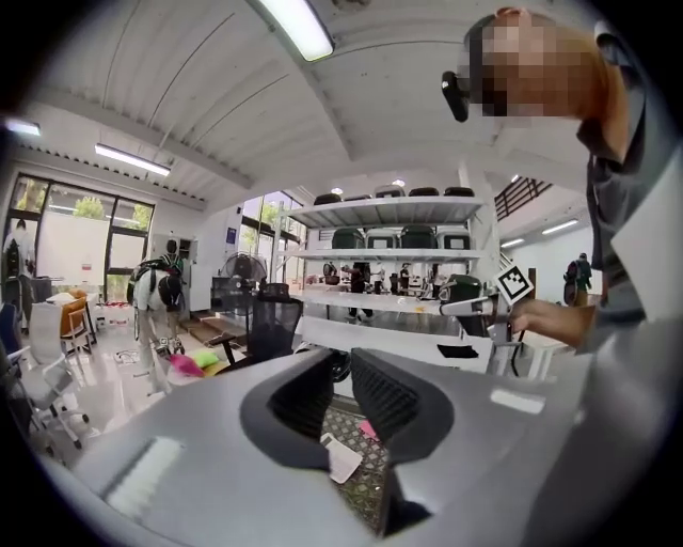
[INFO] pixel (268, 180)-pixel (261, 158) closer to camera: pixel (261, 158)
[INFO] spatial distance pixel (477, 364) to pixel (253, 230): 21 feet
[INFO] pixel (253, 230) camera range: 17 feet
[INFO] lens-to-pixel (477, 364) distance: 3 feet
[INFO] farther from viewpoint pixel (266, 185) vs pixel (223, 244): pixel (223, 244)
